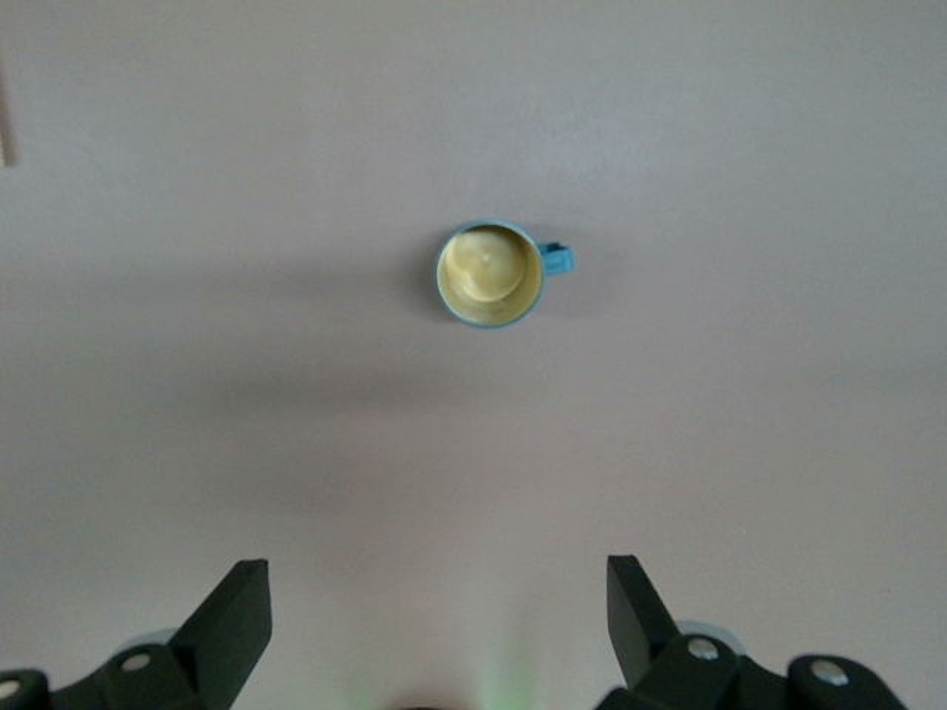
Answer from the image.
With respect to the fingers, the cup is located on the right.
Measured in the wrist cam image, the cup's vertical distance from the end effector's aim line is 0.099 meters up.
